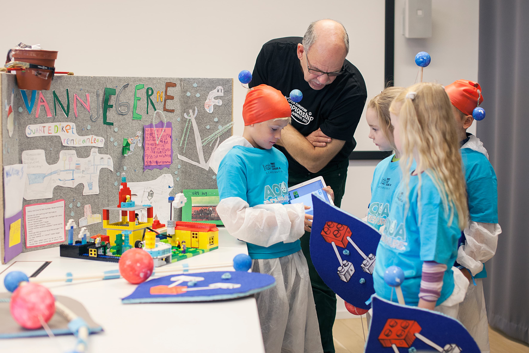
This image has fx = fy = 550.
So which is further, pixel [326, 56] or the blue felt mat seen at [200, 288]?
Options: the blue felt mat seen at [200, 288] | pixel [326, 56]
pixel [326, 56]
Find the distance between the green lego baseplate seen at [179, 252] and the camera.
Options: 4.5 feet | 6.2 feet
6.2 feet
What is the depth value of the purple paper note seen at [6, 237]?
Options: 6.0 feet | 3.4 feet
6.0 feet
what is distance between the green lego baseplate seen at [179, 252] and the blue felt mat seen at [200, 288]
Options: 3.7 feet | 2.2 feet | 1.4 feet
1.4 feet
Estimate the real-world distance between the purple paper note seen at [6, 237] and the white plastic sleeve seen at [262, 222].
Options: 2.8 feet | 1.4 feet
2.8 feet
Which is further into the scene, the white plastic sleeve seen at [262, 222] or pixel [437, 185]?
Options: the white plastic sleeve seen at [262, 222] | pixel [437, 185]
the white plastic sleeve seen at [262, 222]
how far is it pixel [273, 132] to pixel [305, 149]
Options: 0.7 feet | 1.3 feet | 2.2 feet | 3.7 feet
1.3 feet
